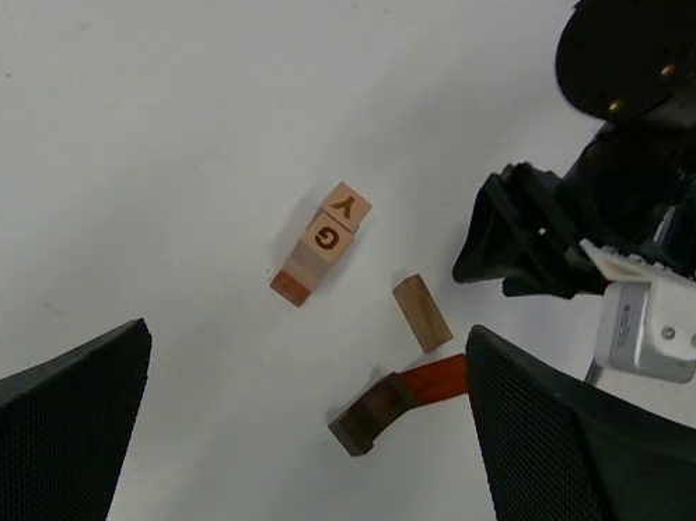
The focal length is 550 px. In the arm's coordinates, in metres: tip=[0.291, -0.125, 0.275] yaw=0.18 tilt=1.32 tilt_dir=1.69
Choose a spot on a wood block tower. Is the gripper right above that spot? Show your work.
Wood block tower: pixel (319, 245)
Going straight down, the gripper lands at: (224, 447)
Error right in the image ≈ 0.049 m
Error up in the image ≈ 0.130 m
Image right, in the arm's axes = (cos(yaw), sin(yaw)) = (cos(0.18), sin(0.18)) = (0.984, 0.179)
Image up, in the arm's axes = (-sin(yaw), cos(yaw)) = (-0.179, 0.984)
Move = error right * image right + error up * image up = 0.049 * (0.984, 0.179) + 0.130 * (-0.179, 0.984) = (0.025, 0.137) m
New position = tip + move = (0.291, -0.125) + (0.025, 0.137) = (0.316, 0.012) m
Length of the move = sqrt(0.025^2 + 0.137^2) = 0.139 m
Lined up (within 0.02 m)? 0.139 >= 0.02, so no
